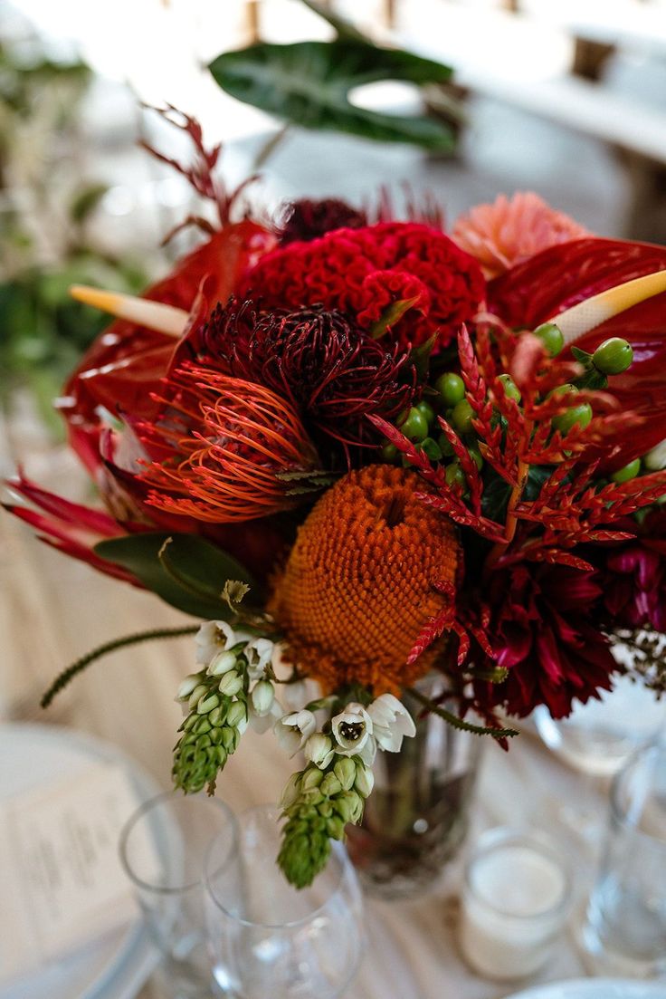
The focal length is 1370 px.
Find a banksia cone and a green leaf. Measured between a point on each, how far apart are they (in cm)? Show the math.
Banksia cone: at (366, 581), depth ≈ 53.6 cm
Green leaf: at (329, 87), depth ≈ 84.1 cm
Difference in the image plane ≈ 28.6 cm
Depth difference = 84.1 - 53.6 = 30.5 cm
Distance = √(difference in the image plane² + depth difference²) = √(28.6² + 30.5²) = 41.8 cm
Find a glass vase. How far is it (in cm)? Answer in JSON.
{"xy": [417, 805], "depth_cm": 69.1}
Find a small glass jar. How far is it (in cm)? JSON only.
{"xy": [513, 902], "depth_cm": 70.6}
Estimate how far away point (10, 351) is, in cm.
105.6
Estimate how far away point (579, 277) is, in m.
0.57
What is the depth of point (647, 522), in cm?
55.6
